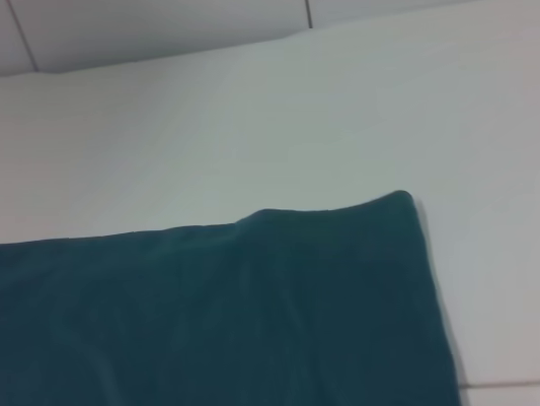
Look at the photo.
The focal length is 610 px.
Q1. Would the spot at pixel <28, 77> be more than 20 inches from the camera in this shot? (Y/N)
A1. Y

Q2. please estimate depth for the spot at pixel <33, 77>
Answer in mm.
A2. 866 millimeters

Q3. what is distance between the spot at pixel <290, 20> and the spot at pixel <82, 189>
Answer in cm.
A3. 38.0 centimeters

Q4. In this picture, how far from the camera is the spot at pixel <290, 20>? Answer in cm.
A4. 79.3 centimeters

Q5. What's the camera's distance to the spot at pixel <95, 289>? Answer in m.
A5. 0.419 meters

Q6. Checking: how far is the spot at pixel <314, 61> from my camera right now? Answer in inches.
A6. 28.4 inches

